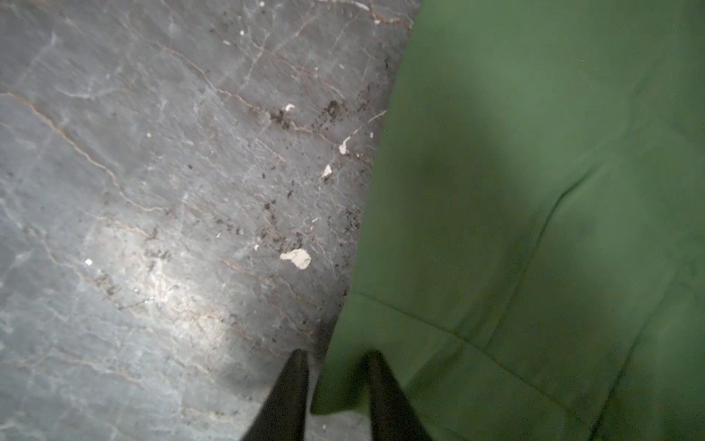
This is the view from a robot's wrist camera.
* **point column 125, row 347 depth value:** 9.6 centimetres
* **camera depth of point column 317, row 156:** 11.0 centimetres
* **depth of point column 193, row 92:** 9.9 centimetres
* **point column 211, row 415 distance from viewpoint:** 10.3 centimetres
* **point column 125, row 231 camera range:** 9.5 centimetres
